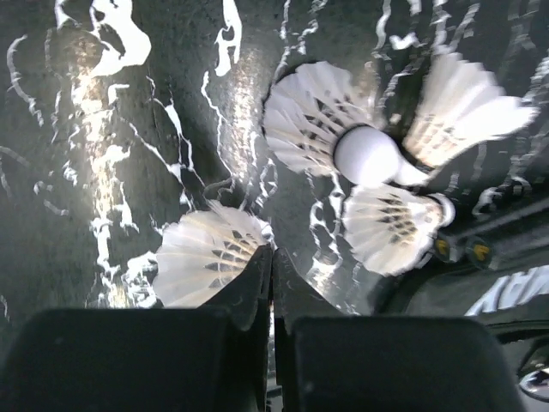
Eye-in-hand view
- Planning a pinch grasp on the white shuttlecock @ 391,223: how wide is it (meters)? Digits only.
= 0.064
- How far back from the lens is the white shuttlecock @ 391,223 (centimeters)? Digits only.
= 24.2
